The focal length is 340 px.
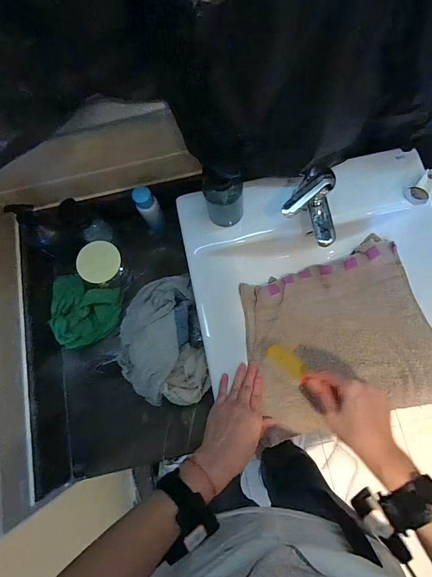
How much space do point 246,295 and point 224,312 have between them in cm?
5.4

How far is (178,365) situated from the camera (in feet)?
2.106

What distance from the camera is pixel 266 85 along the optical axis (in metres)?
0.396

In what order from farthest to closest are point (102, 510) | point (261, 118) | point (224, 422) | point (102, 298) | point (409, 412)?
point (409, 412) → point (102, 298) → point (102, 510) → point (224, 422) → point (261, 118)

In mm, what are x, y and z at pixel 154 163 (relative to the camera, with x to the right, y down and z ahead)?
(-119, -242, 655)

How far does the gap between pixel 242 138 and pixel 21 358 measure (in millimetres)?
529

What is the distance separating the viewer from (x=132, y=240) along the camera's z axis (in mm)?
789

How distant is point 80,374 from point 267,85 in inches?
24.53

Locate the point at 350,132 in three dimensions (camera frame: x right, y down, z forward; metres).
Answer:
(0.209, -0.242, 0.509)

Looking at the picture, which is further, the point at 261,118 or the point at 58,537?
the point at 58,537

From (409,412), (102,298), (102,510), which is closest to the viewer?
(102,510)

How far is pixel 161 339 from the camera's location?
0.644 meters

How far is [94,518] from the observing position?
0.566 m

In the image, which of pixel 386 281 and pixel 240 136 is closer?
pixel 240 136

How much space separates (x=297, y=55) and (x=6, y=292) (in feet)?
1.950

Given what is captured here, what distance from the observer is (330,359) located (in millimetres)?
598

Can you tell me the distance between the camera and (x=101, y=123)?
43.3 cm

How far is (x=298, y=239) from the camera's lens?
665 millimetres

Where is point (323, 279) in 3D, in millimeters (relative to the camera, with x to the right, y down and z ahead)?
(213, -19, 663)

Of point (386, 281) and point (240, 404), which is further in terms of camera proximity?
point (386, 281)

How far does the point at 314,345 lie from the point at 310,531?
10.87 inches

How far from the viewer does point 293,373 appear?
1.896ft

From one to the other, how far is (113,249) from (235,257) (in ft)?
0.791
